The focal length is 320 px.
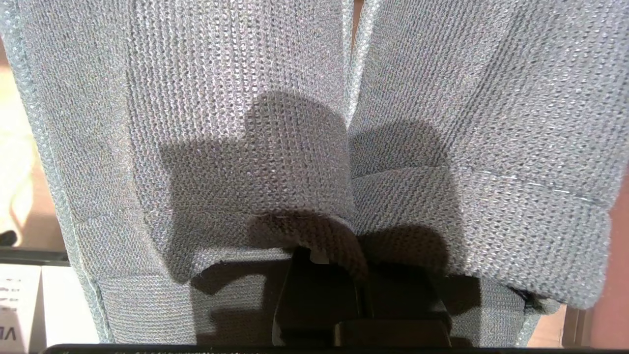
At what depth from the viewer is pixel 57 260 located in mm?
337

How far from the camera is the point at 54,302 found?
0.330 meters

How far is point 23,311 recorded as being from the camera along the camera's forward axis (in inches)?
12.85

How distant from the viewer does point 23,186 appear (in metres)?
0.571

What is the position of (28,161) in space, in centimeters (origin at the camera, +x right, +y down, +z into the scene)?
(-52.7, -3.0, 57.7)

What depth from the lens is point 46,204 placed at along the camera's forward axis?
0.571 metres

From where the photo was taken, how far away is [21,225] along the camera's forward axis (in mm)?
565

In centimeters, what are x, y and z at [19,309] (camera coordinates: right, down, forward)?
(-30.6, 13.6, 32.6)

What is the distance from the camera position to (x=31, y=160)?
57.9cm

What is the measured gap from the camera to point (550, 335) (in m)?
0.578

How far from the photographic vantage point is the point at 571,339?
0.566m
